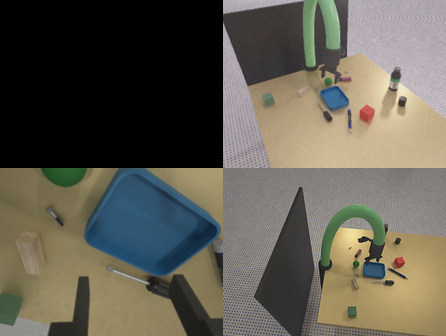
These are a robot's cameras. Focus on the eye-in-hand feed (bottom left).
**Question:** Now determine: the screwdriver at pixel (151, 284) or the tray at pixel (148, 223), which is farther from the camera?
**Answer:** the screwdriver

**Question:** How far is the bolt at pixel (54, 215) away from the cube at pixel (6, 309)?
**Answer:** 22.4 centimetres

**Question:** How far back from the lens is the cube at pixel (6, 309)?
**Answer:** 29.6 centimetres

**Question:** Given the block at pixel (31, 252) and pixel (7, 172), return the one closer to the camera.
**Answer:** pixel (7, 172)

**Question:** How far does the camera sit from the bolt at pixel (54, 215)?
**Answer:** 19.6 centimetres

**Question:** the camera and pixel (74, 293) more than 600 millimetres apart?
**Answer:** nope

